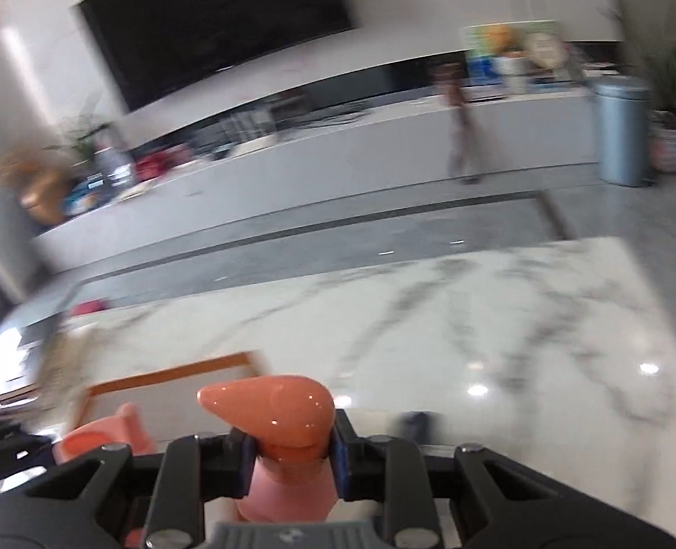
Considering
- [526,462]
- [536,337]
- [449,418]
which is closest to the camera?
[526,462]

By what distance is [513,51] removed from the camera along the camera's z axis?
1.49m

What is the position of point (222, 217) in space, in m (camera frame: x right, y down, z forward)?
(-0.553, -0.286, 1.991)

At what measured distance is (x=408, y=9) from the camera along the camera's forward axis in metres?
1.53

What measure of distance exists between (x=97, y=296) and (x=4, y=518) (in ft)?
7.11

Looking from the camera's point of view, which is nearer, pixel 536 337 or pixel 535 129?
pixel 536 337

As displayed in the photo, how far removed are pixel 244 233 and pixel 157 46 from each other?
1.00 m

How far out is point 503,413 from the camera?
14.75 inches

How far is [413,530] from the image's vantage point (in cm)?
5.5

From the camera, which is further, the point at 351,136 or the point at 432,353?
the point at 351,136

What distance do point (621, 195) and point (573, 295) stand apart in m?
1.20

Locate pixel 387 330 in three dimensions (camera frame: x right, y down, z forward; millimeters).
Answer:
(62, 69, 518)

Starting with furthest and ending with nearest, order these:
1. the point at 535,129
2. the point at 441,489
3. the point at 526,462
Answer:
1. the point at 535,129
2. the point at 526,462
3. the point at 441,489

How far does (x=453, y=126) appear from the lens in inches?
62.61

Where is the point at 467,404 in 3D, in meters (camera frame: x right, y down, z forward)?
(0.133, 0.127, 0.397)

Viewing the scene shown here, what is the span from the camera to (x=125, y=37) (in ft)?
5.23

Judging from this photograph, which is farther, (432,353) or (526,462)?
(432,353)

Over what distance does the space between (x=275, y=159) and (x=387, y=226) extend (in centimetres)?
59.4

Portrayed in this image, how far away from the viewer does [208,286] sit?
158.4 centimetres

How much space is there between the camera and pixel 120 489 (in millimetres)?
69

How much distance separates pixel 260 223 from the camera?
6.204ft

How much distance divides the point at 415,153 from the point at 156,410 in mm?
1525

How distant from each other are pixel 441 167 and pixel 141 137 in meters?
1.56
